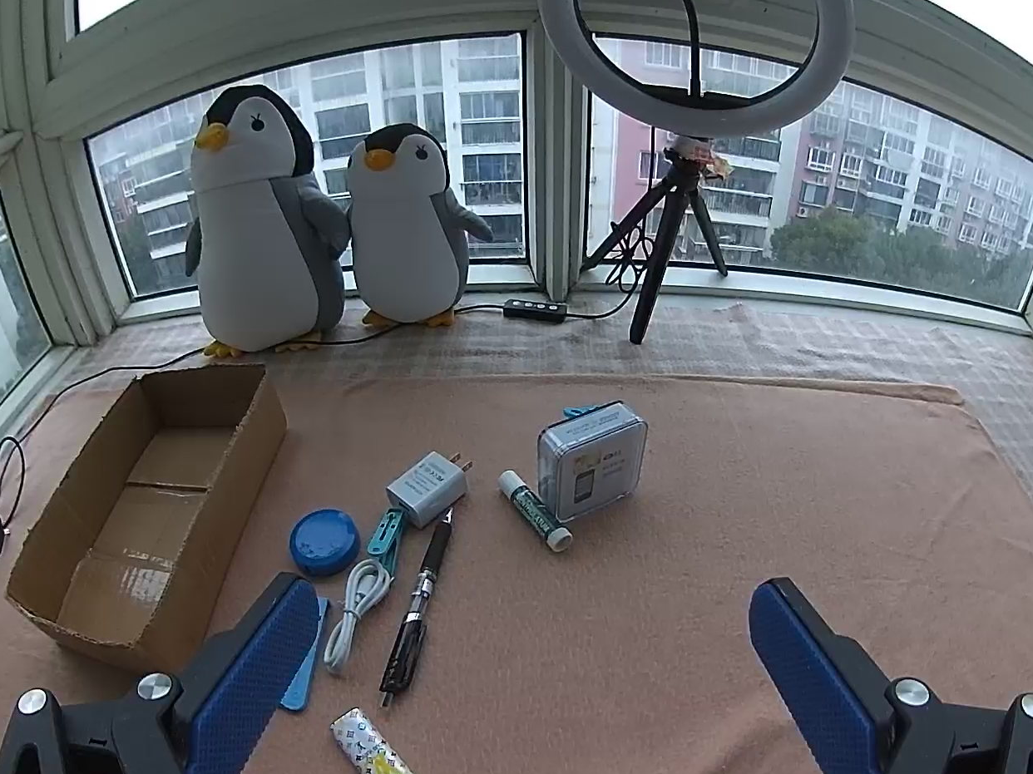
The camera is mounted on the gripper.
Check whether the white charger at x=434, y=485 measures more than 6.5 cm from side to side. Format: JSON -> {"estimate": false}
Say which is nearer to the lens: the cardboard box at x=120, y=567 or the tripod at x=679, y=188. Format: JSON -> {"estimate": "cardboard box"}
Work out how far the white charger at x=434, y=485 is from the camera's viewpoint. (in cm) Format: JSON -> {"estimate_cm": 35.0}
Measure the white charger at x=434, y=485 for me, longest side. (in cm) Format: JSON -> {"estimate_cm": 5.5}
